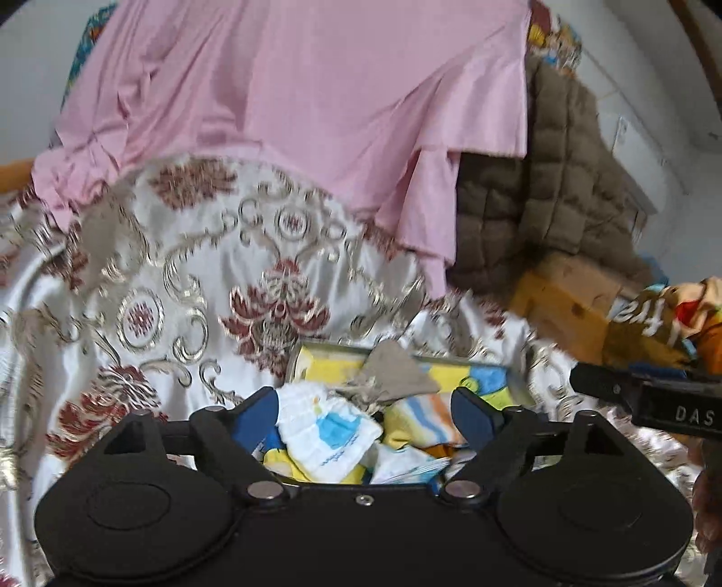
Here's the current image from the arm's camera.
What's the depth of the brown quilted jacket located at (542, 203) in this frame?
Looking through the camera, the brown quilted jacket located at (542, 203) is about 59.1 cm away.
Work out how far the shallow box located at (515, 373) is from the grey cloth located at (397, 377).
The grey cloth located at (397, 377) lies at a distance from the shallow box located at (515, 373) of about 21.7 cm.
Compare the surface at (266, 266) with the striped cloth located at (422, 418): which one is closer to the camera?
Of the striped cloth located at (422, 418) and the surface at (266, 266), the one nearer the lens is the striped cloth located at (422, 418).
Depth-wise, how much farther is the shallow box located at (515, 373) than the grey cloth located at (397, 377)?
In this image, the shallow box located at (515, 373) is behind the grey cloth located at (397, 377) by roughly 7.1 cm.
how far between the brown quilted jacket located at (542, 203) and the striped cloth located at (422, 418)
Between the brown quilted jacket located at (542, 203) and the striped cloth located at (422, 418), the distance is 51.3 cm.
As seen in the photo, which lies farther from the camera: the surface at (140, 272) or the surface at (375, 164)?
From the camera's viewpoint, the farther of the surface at (140, 272) and the surface at (375, 164) is the surface at (375, 164).
Is distance camera to the draped pink sheet located at (293, 104) smaller than 100 cm?
Yes.
Find the distance between the surface at (335, 99) and the camera.
Judging by eye, the surface at (335, 99) is 79.6 cm from the camera.
